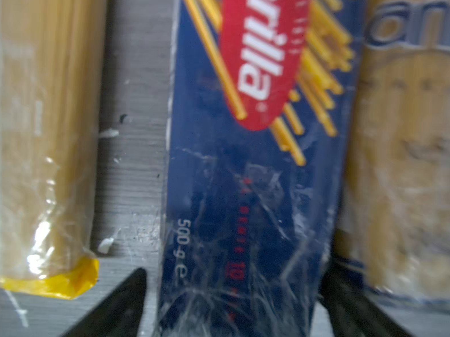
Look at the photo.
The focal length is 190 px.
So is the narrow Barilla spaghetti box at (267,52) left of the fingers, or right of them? I'd say right.
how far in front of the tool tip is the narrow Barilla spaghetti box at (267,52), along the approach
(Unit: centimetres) 1.6 centimeters forward.
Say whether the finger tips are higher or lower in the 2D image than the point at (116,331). The finger tips are higher in the 2D image.
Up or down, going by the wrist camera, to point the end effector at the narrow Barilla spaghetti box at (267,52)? Shift up, then it points at the narrow Barilla spaghetti box at (267,52).
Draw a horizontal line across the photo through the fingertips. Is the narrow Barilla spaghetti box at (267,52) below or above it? In the photo, the narrow Barilla spaghetti box at (267,52) is above the fingertips.
